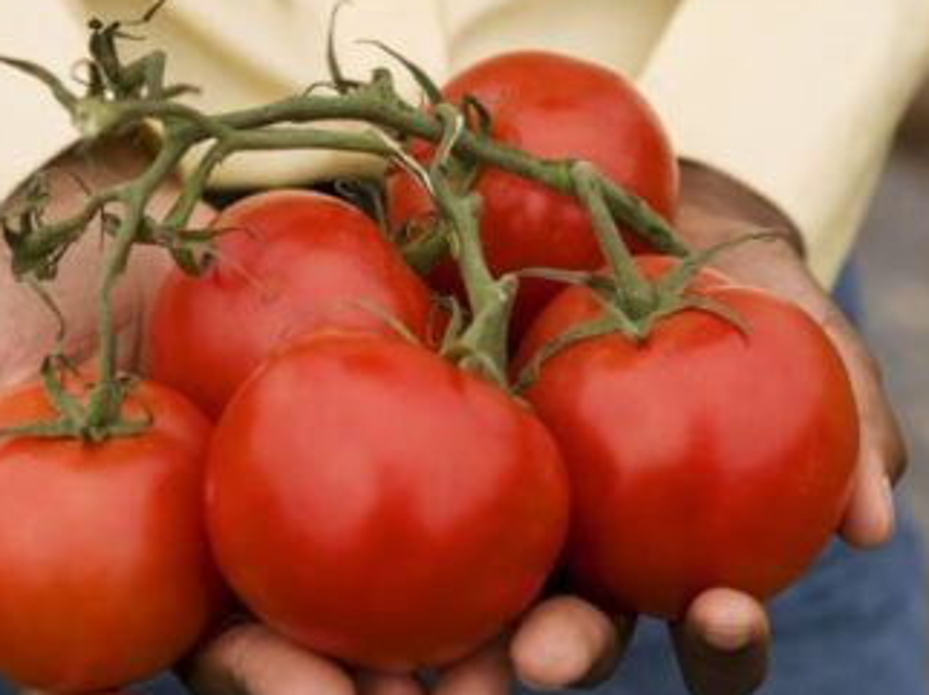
Estimate the distance from the camera to the cluster of tomatoes near 396,434. Answer in cm.
70.9 cm.

I want to know how far the red tomato near 382,503 is from the camera. Answer in cm.
71.3 cm.

How far apart, point to point, are the cluster of tomatoes near 396,434 and the red tomato near 382,503? Answer in cm.
1.5 cm.

What distance separates the tomato near 696,445 from the camera? Answer in cm.
72.9 cm.

Less than 100 cm from the camera: is that where the spot at pixel 281,491 is?
Yes.

please estimate depth for the spot at pixel 165,488
Answer in cm.
73.4 cm.

Which is the far one, the spot at pixel 174,532 or the spot at pixel 656,30?
The spot at pixel 656,30.

how far away is the tomato near 696,445 from the spot at pixel 174,532
Answer in cm.
11.1 cm.

